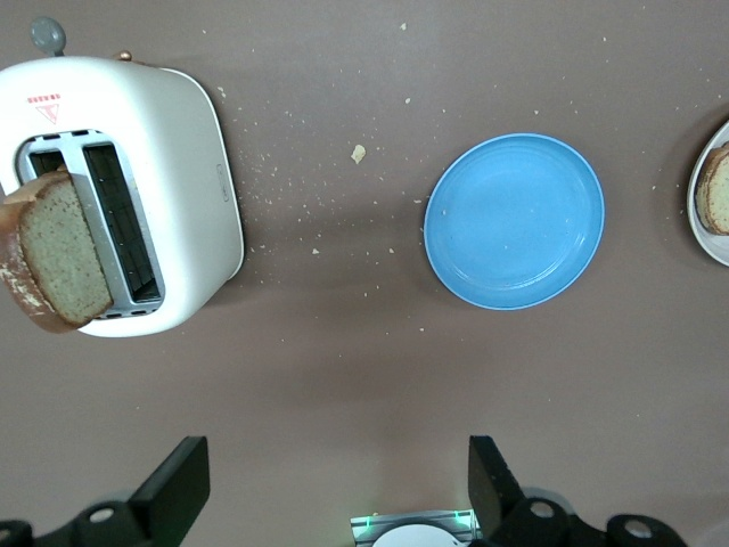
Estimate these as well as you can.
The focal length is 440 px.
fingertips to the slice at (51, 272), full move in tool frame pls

Left by 209 mm / up by 54 mm / forward by 143 mm

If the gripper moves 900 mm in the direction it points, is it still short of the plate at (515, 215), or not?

No

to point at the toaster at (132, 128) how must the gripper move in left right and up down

Left by 164 mm / up by 158 mm

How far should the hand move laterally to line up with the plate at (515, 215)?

Right by 176 mm

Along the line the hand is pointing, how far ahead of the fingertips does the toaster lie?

172 mm

